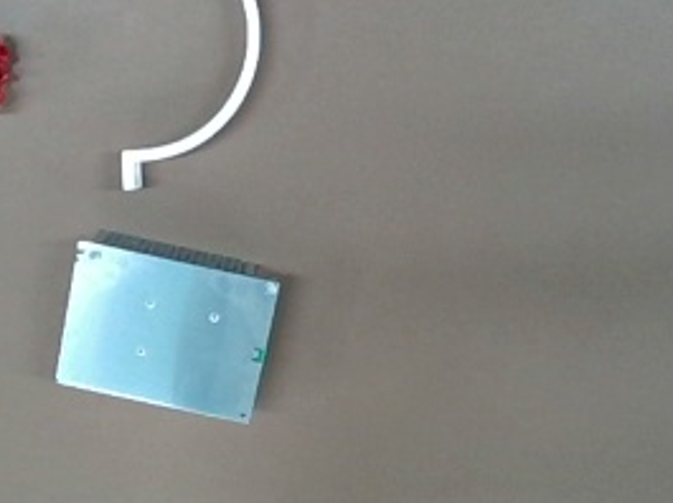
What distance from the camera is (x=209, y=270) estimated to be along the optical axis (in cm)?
61.8

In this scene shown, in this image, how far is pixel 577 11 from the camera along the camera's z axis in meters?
0.626

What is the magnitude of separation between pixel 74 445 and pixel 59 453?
13 millimetres

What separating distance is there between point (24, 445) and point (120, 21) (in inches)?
11.93

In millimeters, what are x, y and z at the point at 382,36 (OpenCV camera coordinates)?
(27, -136, 623)

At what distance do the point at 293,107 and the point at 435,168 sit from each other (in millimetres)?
100

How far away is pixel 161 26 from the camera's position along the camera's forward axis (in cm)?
61.4

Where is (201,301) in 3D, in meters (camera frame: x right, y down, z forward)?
(-0.086, 0.031, 0.621)

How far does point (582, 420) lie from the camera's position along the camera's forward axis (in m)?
0.693

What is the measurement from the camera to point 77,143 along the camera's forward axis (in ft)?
2.068

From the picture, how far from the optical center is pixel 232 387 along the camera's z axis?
63.7 centimetres

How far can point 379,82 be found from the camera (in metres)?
0.630

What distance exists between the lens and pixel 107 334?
62.4 cm

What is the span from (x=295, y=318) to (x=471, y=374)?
0.124 m

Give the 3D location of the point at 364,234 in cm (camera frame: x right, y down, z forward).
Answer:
(1.6, -1.2, 65.4)

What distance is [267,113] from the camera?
24.85 inches

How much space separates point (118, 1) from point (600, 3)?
0.992 ft

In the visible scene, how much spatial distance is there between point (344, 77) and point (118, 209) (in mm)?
172
